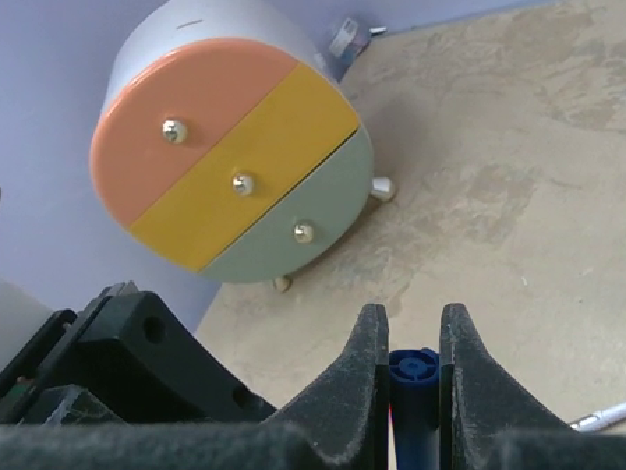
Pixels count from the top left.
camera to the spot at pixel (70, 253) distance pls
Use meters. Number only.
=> 0.718
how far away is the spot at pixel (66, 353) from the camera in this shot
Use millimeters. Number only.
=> 156
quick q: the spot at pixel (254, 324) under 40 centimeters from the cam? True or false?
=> False
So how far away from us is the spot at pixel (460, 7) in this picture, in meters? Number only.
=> 0.734
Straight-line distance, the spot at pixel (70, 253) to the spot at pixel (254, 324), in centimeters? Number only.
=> 21.9
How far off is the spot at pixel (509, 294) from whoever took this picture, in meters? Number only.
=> 0.451
